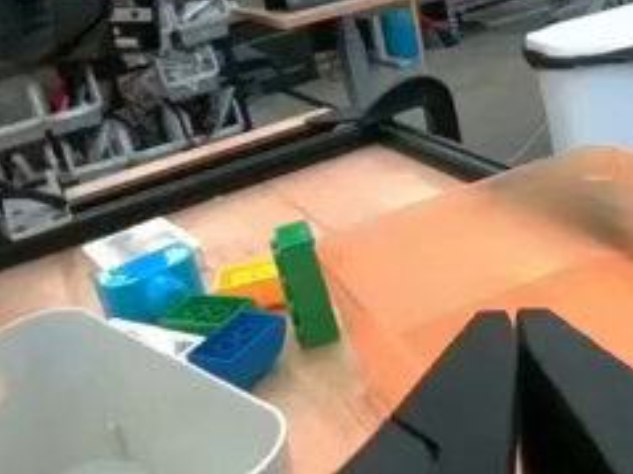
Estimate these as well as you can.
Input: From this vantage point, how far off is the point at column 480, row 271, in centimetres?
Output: approx. 48.5 centimetres
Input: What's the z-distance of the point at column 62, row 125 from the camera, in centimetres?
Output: approx. 227.1 centimetres
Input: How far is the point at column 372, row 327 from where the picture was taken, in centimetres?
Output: approx. 38.8 centimetres
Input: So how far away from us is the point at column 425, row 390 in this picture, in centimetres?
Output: approx. 7.9 centimetres
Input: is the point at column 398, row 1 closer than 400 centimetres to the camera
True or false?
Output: true
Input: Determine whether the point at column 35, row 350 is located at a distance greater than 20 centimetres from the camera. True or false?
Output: true
